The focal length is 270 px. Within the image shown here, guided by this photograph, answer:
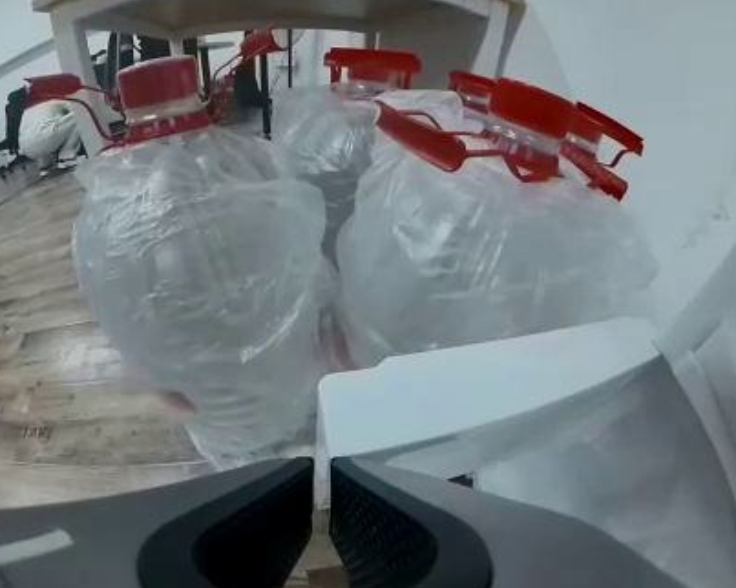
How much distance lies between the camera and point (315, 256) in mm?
234

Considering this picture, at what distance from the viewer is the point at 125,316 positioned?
159mm

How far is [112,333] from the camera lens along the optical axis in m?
0.173

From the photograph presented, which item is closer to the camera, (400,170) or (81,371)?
(400,170)

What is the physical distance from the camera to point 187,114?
0.527ft

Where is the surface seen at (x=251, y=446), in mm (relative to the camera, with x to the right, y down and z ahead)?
(-182, 242, 372)

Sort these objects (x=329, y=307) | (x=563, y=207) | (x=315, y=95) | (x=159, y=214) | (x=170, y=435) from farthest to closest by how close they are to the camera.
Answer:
(x=170, y=435) → (x=315, y=95) → (x=329, y=307) → (x=563, y=207) → (x=159, y=214)

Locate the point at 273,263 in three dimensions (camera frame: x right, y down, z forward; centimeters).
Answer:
(-7.0, -2.4, 19.8)

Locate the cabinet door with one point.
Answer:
[492, 388]

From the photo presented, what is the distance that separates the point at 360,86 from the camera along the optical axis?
0.295 meters

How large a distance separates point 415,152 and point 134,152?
19.5cm

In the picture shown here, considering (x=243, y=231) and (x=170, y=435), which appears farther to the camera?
(x=170, y=435)

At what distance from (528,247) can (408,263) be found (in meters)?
0.082

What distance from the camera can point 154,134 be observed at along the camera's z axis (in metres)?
0.150

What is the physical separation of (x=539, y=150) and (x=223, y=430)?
0.455 metres

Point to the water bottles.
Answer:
(214, 271)

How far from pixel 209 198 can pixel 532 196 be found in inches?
8.49

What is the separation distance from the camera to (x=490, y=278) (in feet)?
0.590

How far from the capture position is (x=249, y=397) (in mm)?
263
